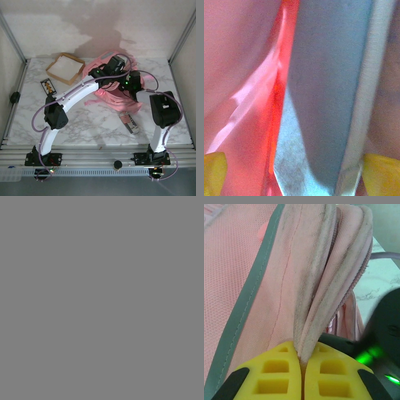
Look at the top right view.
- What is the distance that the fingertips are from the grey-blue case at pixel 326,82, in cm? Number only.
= 4.9
